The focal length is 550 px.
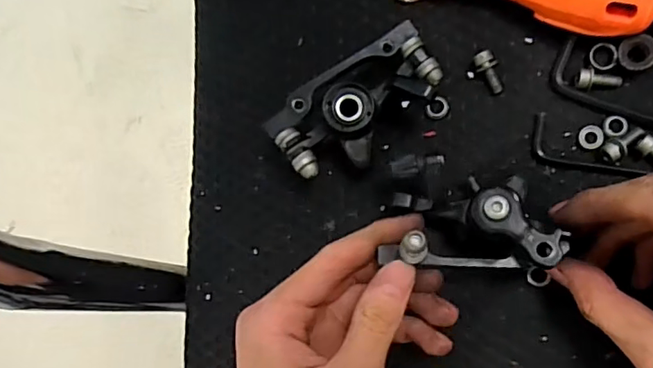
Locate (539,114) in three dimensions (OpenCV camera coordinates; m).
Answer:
(0.108, -0.035, 0.266)

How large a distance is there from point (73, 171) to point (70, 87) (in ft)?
0.420

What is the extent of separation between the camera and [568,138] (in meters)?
0.264

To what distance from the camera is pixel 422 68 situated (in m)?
0.261

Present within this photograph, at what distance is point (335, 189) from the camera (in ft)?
0.942

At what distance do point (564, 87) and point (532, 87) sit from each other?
0.62 inches

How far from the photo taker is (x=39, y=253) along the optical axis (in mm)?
227

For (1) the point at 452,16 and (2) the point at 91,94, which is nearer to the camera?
(1) the point at 452,16

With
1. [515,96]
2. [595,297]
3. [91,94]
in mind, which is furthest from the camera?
[91,94]

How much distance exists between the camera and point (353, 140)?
0.871 ft

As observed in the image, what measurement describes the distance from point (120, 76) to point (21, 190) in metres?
0.238

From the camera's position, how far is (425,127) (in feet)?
0.918

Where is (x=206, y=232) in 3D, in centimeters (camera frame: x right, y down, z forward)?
(-6.4, 2.8, 31.0)

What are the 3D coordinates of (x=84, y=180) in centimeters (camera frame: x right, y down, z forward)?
(-37.3, -0.2, 91.3)

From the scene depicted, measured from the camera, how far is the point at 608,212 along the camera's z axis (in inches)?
7.99

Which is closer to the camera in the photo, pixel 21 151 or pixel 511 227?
pixel 511 227

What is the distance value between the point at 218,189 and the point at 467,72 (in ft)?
0.485

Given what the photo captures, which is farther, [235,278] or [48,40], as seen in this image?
[48,40]

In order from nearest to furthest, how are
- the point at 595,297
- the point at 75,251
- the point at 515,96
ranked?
the point at 595,297 < the point at 75,251 < the point at 515,96

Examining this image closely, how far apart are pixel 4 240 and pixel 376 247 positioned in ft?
0.465

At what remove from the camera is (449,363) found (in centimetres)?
26.2

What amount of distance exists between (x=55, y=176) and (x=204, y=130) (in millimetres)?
694

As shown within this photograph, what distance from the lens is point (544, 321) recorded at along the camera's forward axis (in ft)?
0.827
